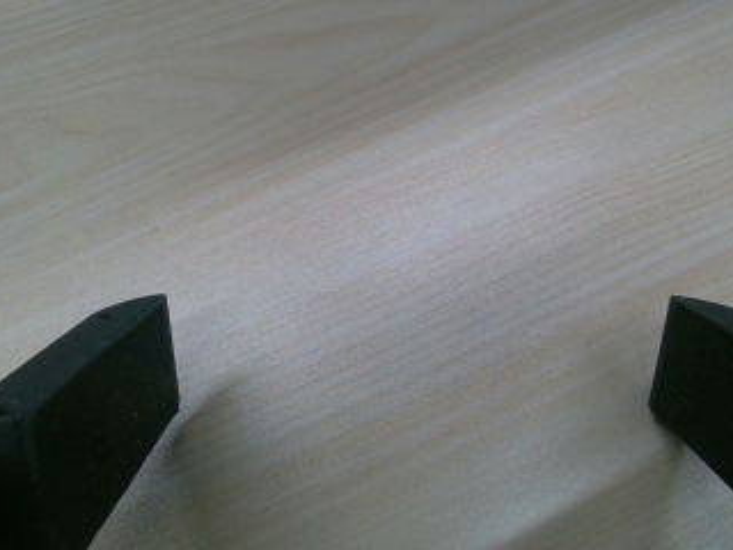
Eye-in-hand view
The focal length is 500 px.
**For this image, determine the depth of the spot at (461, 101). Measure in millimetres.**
167 millimetres

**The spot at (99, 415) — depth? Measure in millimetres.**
69 millimetres

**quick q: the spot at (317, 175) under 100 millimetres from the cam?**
no

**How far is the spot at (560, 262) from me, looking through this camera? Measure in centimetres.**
14.0 centimetres

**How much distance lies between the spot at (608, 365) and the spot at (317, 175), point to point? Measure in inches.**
3.9 inches

